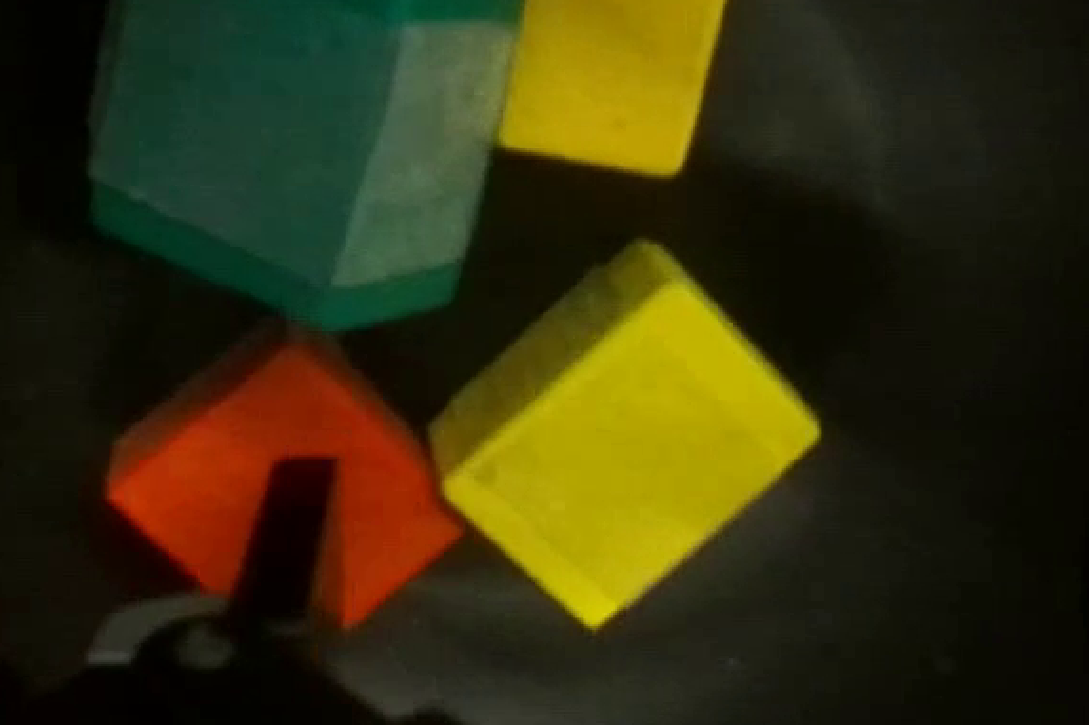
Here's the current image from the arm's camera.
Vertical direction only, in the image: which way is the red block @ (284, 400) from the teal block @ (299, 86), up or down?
down
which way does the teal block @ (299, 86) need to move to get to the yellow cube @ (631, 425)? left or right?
right
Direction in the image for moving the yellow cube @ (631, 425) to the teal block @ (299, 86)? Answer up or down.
up
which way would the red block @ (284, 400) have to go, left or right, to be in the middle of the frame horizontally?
right
